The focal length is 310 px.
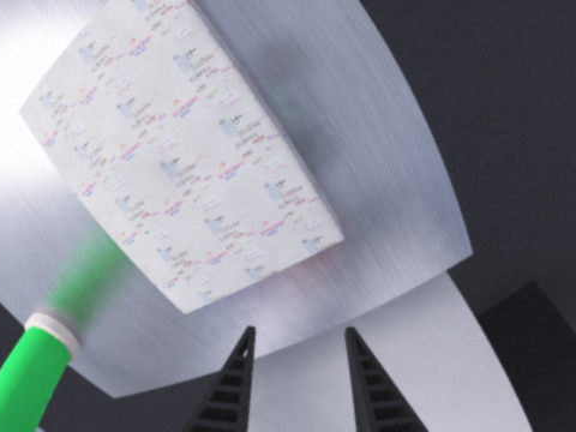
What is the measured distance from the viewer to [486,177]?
892 millimetres

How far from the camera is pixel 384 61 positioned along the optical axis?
0.630 feet

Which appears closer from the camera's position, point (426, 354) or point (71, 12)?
point (71, 12)

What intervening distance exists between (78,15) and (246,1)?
0.134 m

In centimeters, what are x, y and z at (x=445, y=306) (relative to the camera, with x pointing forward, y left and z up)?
(53.7, -31.4, -17.7)

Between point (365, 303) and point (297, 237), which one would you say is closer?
point (297, 237)

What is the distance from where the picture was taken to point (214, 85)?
0.168 m

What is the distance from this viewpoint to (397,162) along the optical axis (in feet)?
0.747

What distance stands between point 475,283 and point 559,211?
50.4cm

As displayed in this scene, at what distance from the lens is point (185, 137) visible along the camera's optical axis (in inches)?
7.17

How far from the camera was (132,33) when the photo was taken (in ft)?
0.487

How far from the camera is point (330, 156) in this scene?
0.225m

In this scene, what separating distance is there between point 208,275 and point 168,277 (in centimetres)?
3.5

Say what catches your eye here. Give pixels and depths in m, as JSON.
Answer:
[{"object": "book", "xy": [178, 153], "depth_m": 0.187}]

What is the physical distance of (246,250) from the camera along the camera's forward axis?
0.730 ft

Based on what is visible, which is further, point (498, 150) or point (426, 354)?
point (498, 150)

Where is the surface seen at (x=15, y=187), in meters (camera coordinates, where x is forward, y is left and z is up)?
(0.227, 0.279, 0.029)

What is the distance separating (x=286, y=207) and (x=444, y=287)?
1.694 ft
